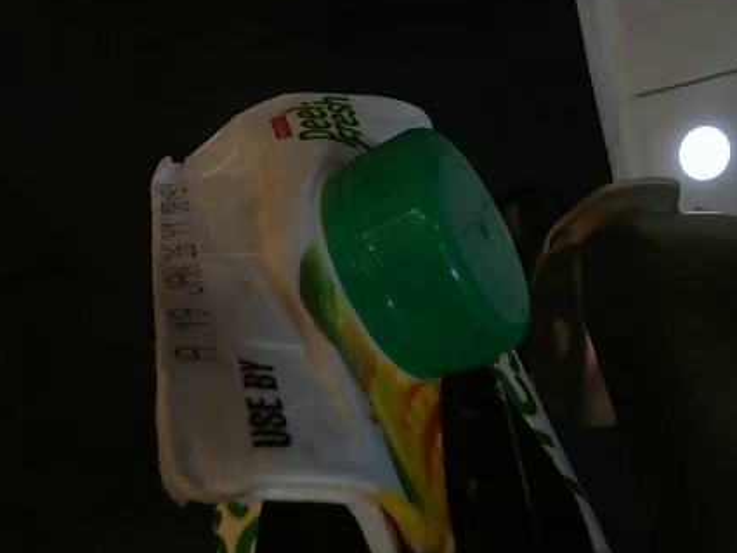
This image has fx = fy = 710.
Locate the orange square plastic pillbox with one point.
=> I can't see the orange square plastic pillbox here.
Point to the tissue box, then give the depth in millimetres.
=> I don't see a tissue box.
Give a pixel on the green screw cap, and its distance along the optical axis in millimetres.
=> column 422, row 257, 65 millimeters
